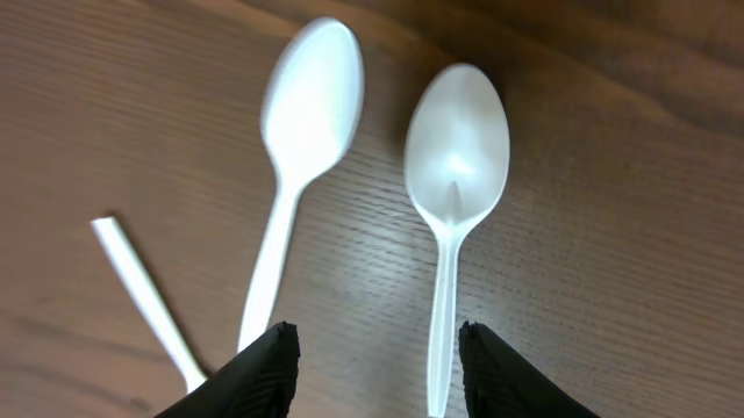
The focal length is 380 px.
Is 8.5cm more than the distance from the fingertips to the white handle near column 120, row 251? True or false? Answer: False.
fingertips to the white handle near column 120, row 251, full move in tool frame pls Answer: Left: 13.3cm, down: 3.4cm and forward: 9.6cm.
